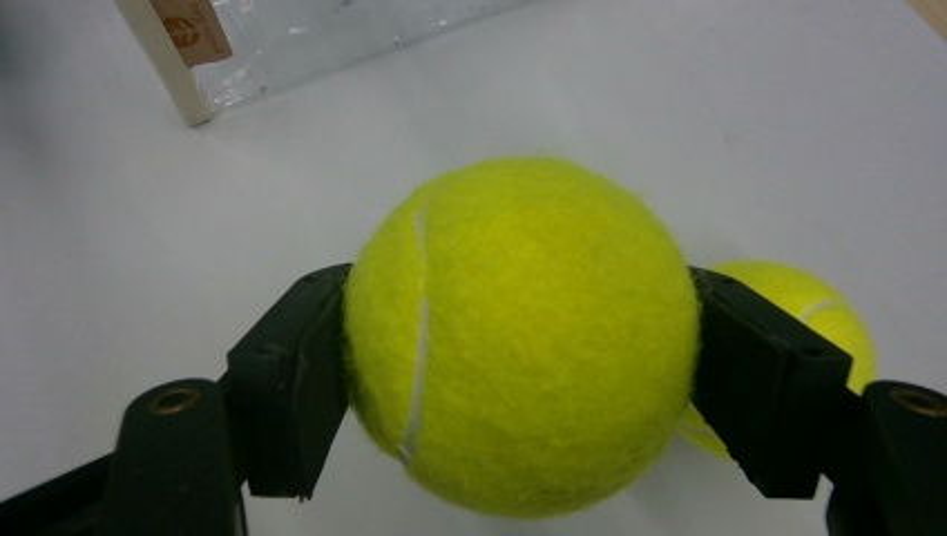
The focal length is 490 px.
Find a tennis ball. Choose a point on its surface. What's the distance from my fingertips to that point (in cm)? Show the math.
Where the fingertips would meet: pixel (511, 296), depth ~ 11.2 cm
Tennis ball: pixel (521, 298), depth ~ 5.6 cm
Ahead = object depth - fingertip depth = 5.6 - 11.2 = -5.6 cm
Right of the fingertips ~ -0.3 cm
Down from the fingertips ~ -0.3 cm
Total distance = sqrt(ahead**2 + right**2 + down**2) = sqrt((-5.6)**2 + (-0.3)**2 + (-0.3)**2) = 5.6 cm
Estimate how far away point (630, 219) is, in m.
0.06
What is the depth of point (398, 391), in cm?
6.1
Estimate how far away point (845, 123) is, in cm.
23.3
